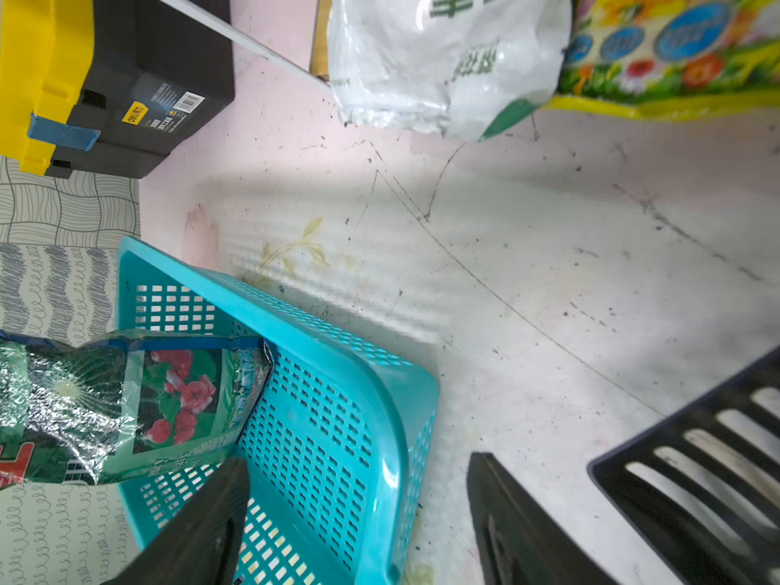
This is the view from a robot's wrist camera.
From the wrist camera's point of view, how high or low is the yellow fertilizer bag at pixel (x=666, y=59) relative to the gripper's aim? Reply in plain English.
Roughly 10.0 cm up.
Which way and how far, horizontally and vertically, to line the fingers up with the black slotted scoop at pixel (x=718, y=482)? Reply in plain English.
That's 13.8 cm to the right and 3.0 cm down.
Compute the lateral displacement of the teal basket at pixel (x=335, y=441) from the center of the fingertips. Reply in plain English.
I'd say 1.8 cm to the left.
Left/right offset of the yellow fertilizer bag with respect to the end effector? Reply in plain English.
Should be 8.6 cm to the right.
Estimate how much forward motion is left before the fingertips draw even with the yellow fertilizer bag. Reply in plain English.
Looks like 4.6 cm.
